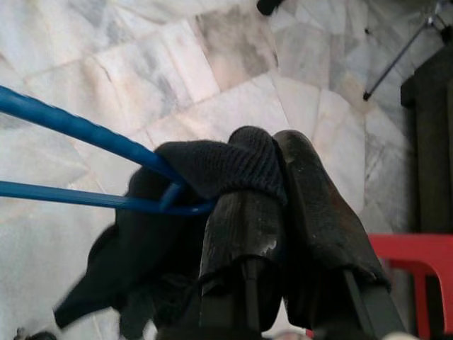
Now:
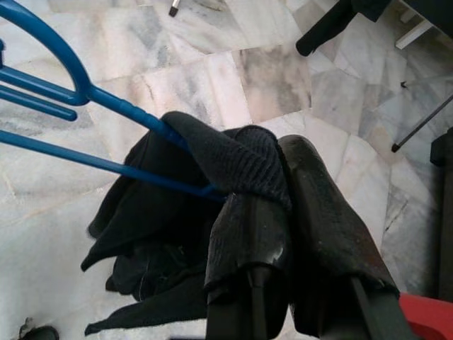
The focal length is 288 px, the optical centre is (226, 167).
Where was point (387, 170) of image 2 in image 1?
[361, 119]
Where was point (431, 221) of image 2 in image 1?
[408, 162]
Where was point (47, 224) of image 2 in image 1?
[21, 230]
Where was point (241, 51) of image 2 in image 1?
[196, 16]
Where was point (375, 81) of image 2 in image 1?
[339, 31]
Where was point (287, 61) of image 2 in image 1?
[247, 22]
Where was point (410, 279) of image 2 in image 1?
[394, 220]
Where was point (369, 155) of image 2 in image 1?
[342, 107]
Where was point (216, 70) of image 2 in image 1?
[174, 40]
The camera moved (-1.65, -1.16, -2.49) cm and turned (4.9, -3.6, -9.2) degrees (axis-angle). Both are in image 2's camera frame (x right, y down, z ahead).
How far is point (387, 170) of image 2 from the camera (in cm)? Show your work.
Match in image 1: (361, 119)
Lens distortion: small
Without the rotation = (361, 119) rotated by (-4.9, 3.6, 9.2) degrees = (387, 167)
Parallax in y = 167 − 170 = -3 px, too small to triangulate
Depth ≈ 116.8 cm
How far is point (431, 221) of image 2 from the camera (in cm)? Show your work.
Match in image 1: (408, 162)
Lens distortion: small
Without the rotation = (408, 162) rotated by (-4.9, 3.6, 9.2) degrees = (432, 219)
Parallax in y = 219 − 221 = -2 px, too small to triangulate
Depth ≈ 116.0 cm
